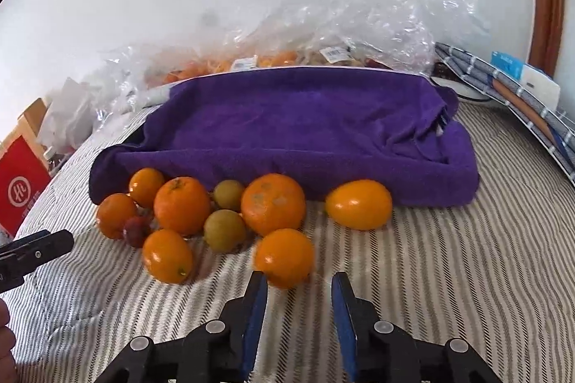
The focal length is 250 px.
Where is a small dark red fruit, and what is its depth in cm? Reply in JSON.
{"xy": [136, 230], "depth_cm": 15.8}
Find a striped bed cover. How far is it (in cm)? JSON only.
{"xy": [438, 284], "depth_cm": 13.0}
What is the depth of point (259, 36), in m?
0.38
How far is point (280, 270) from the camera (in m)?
0.13
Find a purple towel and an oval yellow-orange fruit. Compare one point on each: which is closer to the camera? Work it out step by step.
Purple towel: pixel (294, 128), depth ≈ 24.6 cm
Oval yellow-orange fruit: pixel (359, 204), depth ≈ 14.6 cm
Compare the depths: 14.6 < 24.6
Answer: oval yellow-orange fruit
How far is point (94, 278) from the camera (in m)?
0.15
